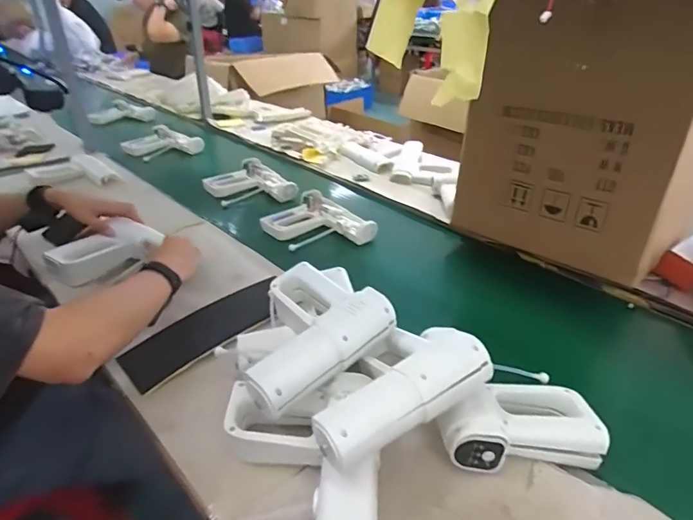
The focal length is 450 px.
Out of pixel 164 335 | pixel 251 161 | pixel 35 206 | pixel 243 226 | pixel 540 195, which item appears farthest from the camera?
pixel 251 161

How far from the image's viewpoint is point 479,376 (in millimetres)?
508

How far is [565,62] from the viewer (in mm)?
733

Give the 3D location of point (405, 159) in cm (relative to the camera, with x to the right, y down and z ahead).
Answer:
(17.7, -29.8, 134.4)

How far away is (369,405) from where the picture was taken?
18.27 inches

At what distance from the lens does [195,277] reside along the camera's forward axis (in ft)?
2.851

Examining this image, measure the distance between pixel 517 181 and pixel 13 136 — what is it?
6.764 ft

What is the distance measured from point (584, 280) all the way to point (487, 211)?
22.6 centimetres

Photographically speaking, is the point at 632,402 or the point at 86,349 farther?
the point at 632,402

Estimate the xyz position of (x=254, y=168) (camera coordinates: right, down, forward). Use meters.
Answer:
(-0.269, -0.265, 1.316)

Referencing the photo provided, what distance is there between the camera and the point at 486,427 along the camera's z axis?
50.4cm

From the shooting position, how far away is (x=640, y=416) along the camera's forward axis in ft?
2.583

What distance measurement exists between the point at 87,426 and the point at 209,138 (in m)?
1.208

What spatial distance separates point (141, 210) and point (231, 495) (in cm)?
87.8

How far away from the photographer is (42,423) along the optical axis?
0.765m

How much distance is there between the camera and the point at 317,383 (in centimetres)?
55.1

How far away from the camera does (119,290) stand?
57.5 cm

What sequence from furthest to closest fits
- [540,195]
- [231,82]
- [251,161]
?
[231,82], [251,161], [540,195]

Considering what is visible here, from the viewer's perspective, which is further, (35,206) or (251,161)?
(251,161)

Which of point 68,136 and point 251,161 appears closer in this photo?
point 251,161

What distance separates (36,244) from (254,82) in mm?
1679

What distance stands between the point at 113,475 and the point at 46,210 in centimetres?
57.1

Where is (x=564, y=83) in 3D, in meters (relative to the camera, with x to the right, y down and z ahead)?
(0.360, -0.291, 0.745)
